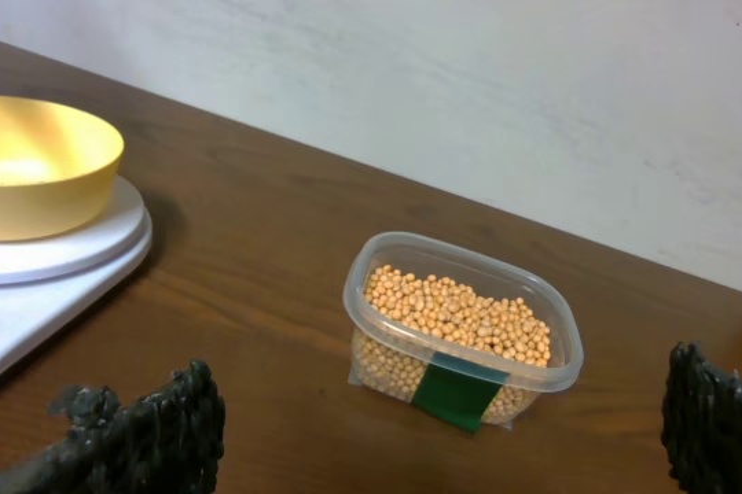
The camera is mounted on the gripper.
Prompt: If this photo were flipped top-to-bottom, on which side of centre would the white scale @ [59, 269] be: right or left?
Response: left

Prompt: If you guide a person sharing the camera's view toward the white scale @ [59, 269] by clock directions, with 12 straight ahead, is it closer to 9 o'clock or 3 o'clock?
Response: 9 o'clock

